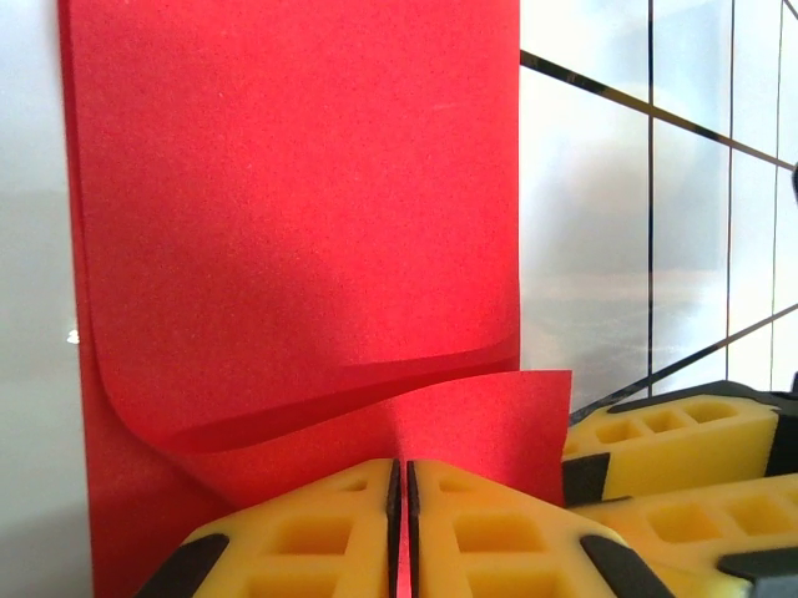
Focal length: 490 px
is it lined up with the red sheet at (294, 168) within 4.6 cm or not Nope.
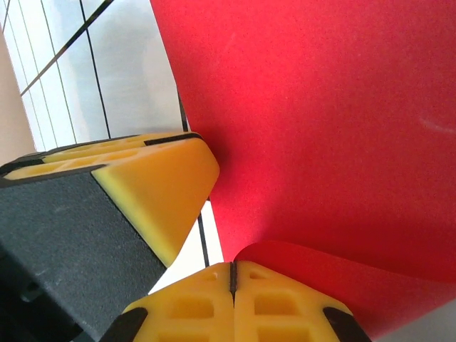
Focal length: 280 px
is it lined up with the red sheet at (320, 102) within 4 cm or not Nope.
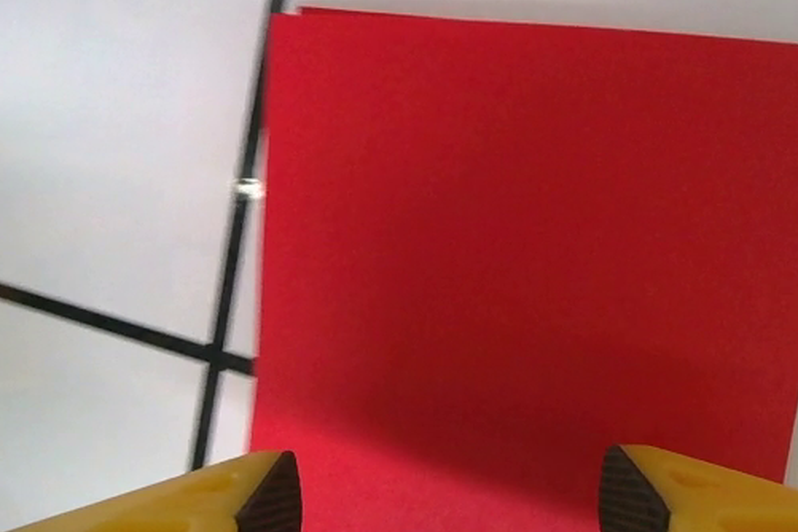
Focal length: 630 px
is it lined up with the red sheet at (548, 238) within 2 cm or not Nope.
